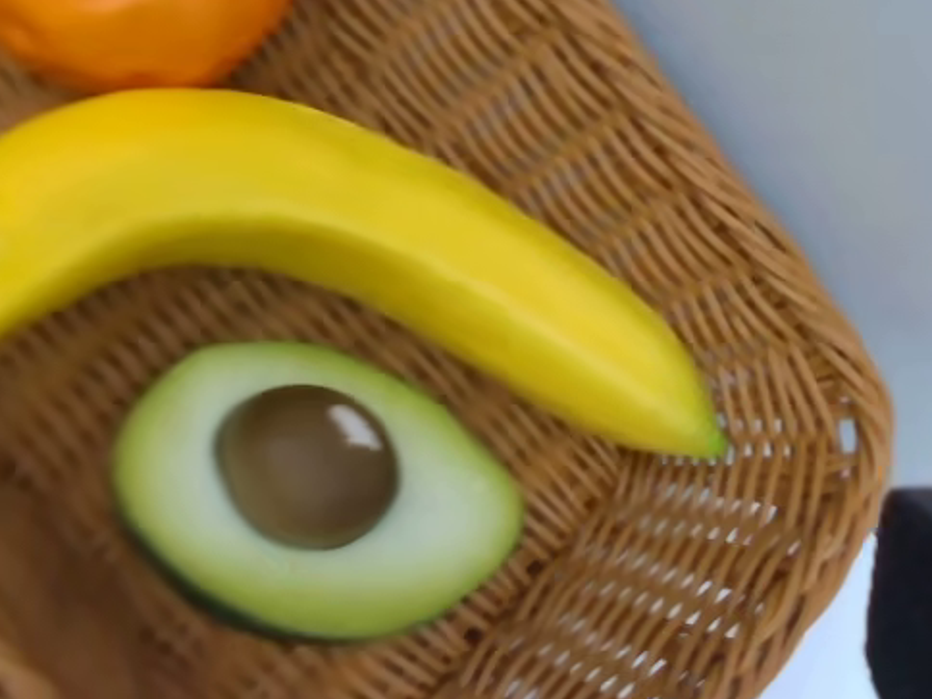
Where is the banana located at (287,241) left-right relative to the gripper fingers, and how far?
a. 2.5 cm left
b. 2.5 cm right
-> a
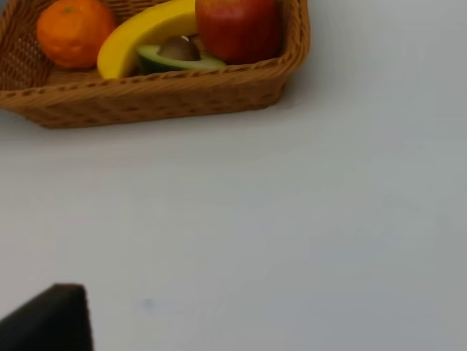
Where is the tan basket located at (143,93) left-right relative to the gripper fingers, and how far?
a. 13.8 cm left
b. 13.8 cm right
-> a
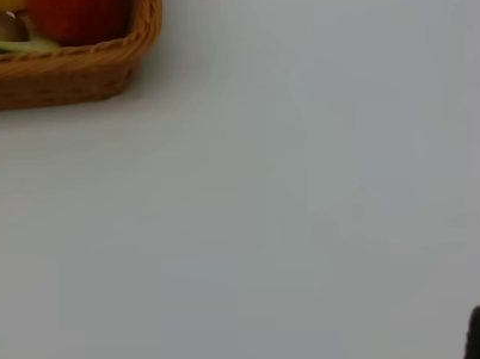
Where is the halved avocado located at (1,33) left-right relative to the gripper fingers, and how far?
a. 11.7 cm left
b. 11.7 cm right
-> a
